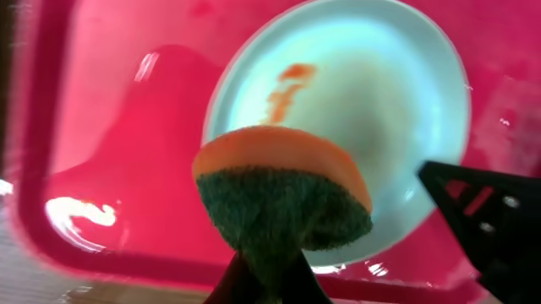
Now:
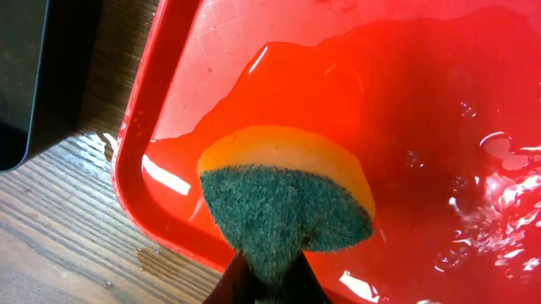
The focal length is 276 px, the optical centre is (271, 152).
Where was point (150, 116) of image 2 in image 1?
[42, 150]
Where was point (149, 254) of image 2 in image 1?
[77, 297]
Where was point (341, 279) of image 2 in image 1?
hidden
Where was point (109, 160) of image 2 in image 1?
[0, 209]
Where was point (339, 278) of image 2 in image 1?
hidden
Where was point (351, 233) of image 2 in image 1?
on the gripper
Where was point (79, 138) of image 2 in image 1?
out of view
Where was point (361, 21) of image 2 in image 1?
[239, 24]
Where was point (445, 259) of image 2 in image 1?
hidden
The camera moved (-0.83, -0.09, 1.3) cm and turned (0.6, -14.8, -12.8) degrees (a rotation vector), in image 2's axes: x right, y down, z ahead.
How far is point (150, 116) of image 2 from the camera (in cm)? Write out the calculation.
Same point in image 1: (42, 150)
Lens distortion: small
Corrected for the turn = (42, 150) rotated by (-0.6, 14.8, 12.8) degrees = (147, 117)
Disparity in x = 147 - 150 = -3 px, too small to triangulate
Depth by eye: about 16.7 cm
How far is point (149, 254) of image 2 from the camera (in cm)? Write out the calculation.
Same point in image 1: (77, 297)
Lens distortion: small
Corrected for the turn = (77, 297) rotated by (-0.6, 14.8, 12.8) degrees = (145, 247)
Disparity in y = 247 - 254 = -7 px, too small to triangulate
Depth by eye: about 21.2 cm
